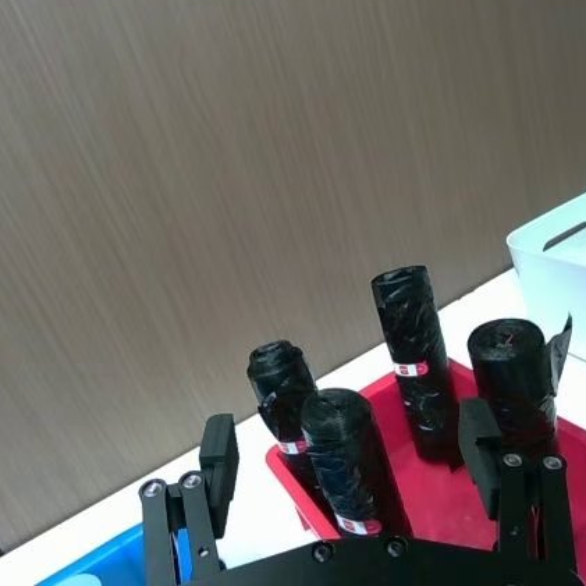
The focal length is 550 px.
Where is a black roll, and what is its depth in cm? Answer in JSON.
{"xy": [345, 447], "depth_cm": 29.1}
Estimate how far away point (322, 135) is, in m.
0.586
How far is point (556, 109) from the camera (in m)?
0.728
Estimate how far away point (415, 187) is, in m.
0.652
